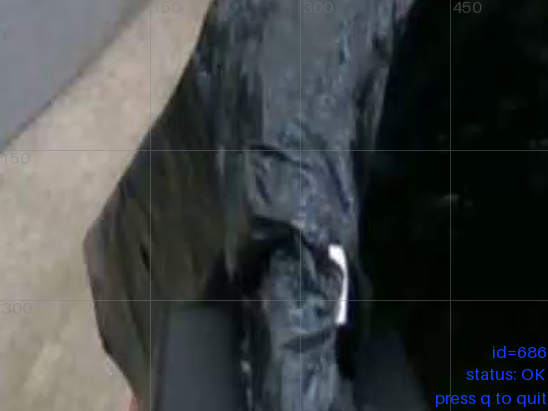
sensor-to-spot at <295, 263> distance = 10cm
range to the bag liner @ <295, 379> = 10cm
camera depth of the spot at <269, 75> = 12cm
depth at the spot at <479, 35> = 19cm
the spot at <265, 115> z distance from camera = 11cm
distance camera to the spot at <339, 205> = 11cm
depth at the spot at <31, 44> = 57cm
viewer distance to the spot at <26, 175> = 61cm
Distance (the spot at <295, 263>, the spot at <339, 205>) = 1cm
